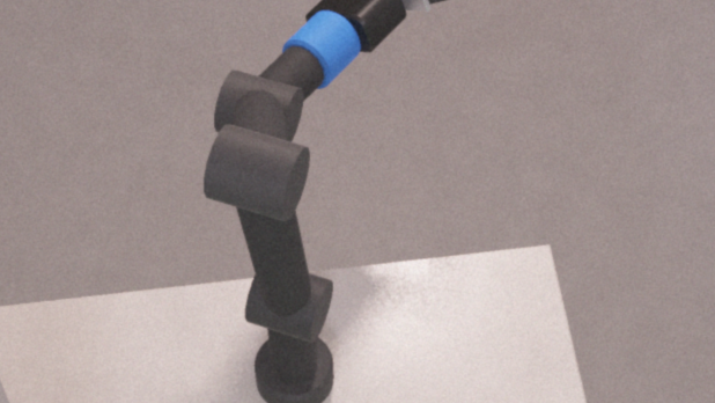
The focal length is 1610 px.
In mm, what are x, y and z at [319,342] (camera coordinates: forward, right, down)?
(1579, -37, 138)

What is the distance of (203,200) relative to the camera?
268.1 centimetres

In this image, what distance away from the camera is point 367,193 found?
2689 mm

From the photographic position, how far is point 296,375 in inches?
60.63

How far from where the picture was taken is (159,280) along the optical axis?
2.596m

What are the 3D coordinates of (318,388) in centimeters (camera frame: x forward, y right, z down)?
(155.2, -3.7, 18.0)

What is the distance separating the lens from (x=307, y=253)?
262.5 cm

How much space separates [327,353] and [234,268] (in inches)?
41.43

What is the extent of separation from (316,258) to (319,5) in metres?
1.118

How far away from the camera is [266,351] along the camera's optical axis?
157.3 centimetres

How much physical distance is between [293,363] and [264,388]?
55mm

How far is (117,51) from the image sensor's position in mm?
2858

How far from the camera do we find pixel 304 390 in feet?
5.082

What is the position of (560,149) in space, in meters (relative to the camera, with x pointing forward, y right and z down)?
(2.738, 0.343, -0.087)

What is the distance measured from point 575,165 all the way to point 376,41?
126.4cm

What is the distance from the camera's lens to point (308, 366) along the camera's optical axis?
153.7cm
